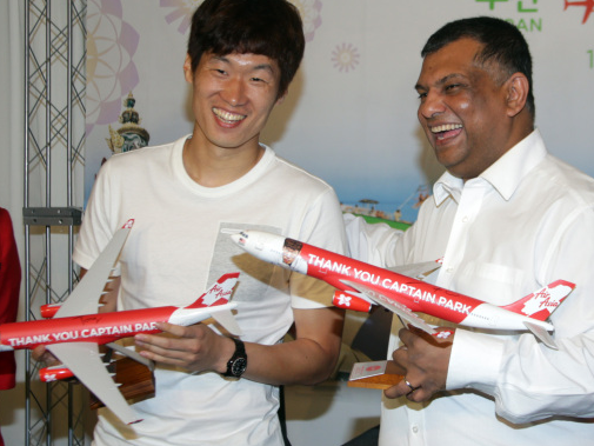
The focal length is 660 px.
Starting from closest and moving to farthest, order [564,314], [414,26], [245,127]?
1. [564,314]
2. [245,127]
3. [414,26]

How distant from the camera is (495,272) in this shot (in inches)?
88.2

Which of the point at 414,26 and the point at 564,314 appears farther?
the point at 414,26

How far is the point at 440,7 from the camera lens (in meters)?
4.15

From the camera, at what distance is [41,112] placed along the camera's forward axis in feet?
15.3

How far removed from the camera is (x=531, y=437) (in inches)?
84.3

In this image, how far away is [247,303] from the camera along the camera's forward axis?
2.39 m

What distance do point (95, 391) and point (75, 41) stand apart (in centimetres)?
306

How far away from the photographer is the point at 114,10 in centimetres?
438

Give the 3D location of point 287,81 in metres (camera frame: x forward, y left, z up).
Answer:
(2.52, 0.04, 0.54)

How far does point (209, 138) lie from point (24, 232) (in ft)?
8.72

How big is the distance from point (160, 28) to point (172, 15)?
4.6 inches

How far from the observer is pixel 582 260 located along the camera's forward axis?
198 centimetres

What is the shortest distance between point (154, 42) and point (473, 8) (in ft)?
6.82

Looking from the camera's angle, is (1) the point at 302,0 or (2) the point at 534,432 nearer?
(2) the point at 534,432

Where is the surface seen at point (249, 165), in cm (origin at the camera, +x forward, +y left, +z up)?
(248, 18, 22)

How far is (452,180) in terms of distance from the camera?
2620mm

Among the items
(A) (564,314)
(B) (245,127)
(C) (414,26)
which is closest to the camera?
(A) (564,314)

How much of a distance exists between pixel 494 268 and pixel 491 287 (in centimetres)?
7

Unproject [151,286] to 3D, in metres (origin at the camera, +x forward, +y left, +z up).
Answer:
(2.37, 0.53, -0.23)

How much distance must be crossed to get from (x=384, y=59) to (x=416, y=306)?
7.68 ft

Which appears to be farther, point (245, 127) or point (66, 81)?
point (66, 81)

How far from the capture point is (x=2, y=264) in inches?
116
